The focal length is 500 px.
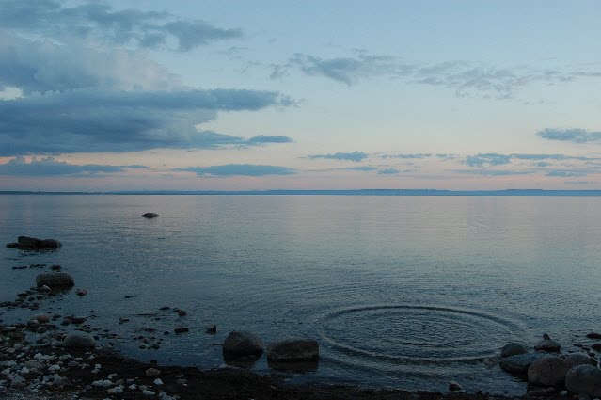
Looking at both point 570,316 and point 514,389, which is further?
point 570,316

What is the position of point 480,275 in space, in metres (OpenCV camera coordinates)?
(15.05, 6.30, 41.88)

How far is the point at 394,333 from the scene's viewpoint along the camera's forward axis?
25.0 m

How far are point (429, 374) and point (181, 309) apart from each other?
15.8 m

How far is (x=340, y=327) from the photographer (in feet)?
85.8

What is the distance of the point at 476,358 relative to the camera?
21562 millimetres

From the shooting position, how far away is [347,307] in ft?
99.1

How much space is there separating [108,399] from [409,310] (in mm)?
18655

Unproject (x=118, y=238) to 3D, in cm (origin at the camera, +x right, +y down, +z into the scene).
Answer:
(-2644, 559, 7244)

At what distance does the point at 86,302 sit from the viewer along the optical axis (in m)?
31.5

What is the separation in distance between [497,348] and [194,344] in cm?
1384

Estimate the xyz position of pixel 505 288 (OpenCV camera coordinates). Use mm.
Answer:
(14920, 6433, 36375)

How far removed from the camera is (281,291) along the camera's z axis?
115 feet

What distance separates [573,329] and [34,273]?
4003 centimetres

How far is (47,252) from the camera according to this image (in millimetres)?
56594

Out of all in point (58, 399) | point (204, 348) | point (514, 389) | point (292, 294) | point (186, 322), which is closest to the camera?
point (58, 399)

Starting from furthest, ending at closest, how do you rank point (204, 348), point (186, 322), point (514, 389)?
point (186, 322), point (204, 348), point (514, 389)

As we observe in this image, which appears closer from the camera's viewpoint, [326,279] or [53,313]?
[53,313]

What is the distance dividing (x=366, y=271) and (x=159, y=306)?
19.0 m

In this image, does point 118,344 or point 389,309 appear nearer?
point 118,344

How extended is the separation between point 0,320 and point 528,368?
25.7m

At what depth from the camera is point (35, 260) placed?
50156mm

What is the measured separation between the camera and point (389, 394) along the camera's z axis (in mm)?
17547
